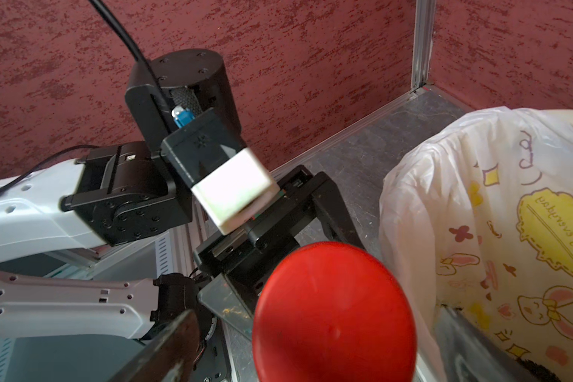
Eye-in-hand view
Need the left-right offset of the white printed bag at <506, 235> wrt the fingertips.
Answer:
20.5 cm to the right, more or less.
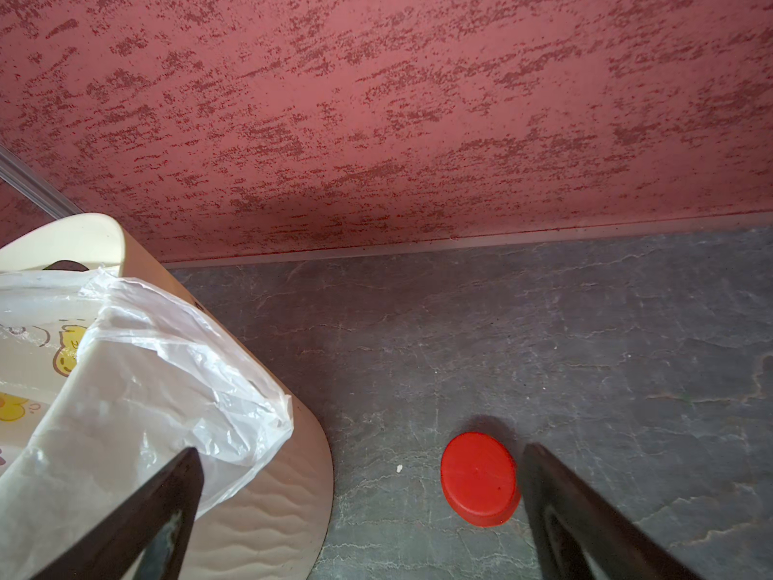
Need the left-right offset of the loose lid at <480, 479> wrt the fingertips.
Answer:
10.6 cm to the right, more or less.
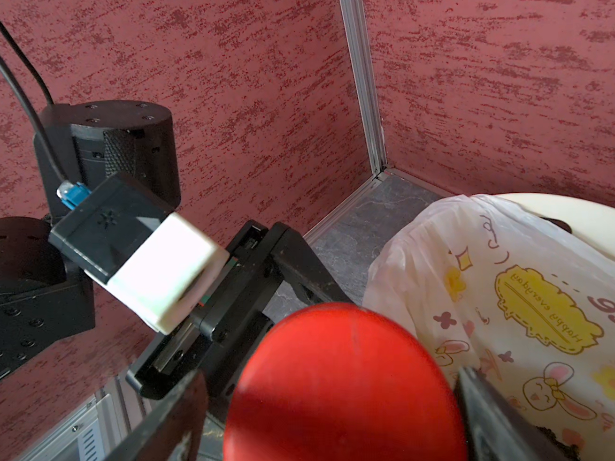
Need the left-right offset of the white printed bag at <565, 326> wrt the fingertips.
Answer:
24.2 cm to the right, more or less.
